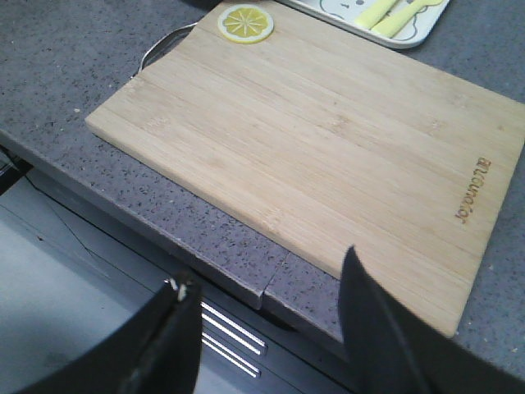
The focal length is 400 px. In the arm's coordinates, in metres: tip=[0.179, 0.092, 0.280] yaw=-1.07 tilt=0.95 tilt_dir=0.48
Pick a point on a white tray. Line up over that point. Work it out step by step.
White tray: pixel (345, 16)
Going straight down, the gripper lands at: (263, 385)
Gap right in the picture ~ 0.097 m
Gap up in the picture ~ 0.377 m
Picture right, in the arm's axes = (cos(yaw), sin(yaw)) = (cos(-1.07), sin(-1.07)) = (0.480, -0.877)
Picture up, in the arm's axes = (-sin(yaw), cos(yaw)) = (0.877, 0.480)
Move = gap right * picture right + gap up * picture up = 0.097 * (0.480, -0.877) + 0.377 * (0.877, 0.480) = (0.377, 0.096) m
New position = tip + move = (0.179, 0.092) + (0.377, 0.096) = (0.556, 0.188) m
Distance to move = sqrt(0.377**2 + 0.096**2) = 0.389 m
Lined up already (within 0.02 m)? 0.389 >= 0.02, so no
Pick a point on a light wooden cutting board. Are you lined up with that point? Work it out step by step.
Light wooden cutting board: pixel (334, 143)
Going straight down, the gripper lands at: (263, 385)
Gap right in the picture ~ 0.063 m
Gap up in the picture ~ 0.186 m
Picture right, in the arm's axes = (cos(yaw), sin(yaw)) = (cos(-1.07), sin(-1.07)) = (0.480, -0.877)
Picture up, in the arm's axes = (-sin(yaw), cos(yaw)) = (0.877, 0.480)
Move = gap right * picture right + gap up * picture up = 0.063 * (0.480, -0.877) + 0.186 * (0.877, 0.480) = (0.193, 0.034) m
New position = tip + move = (0.179, 0.092) + (0.193, 0.034) = (0.372, 0.126) m
Distance to move = sqrt(0.193**2 + 0.034**2) = 0.196 m
Lined up (within 0.02 m)? 0.196 >= 0.02, so no
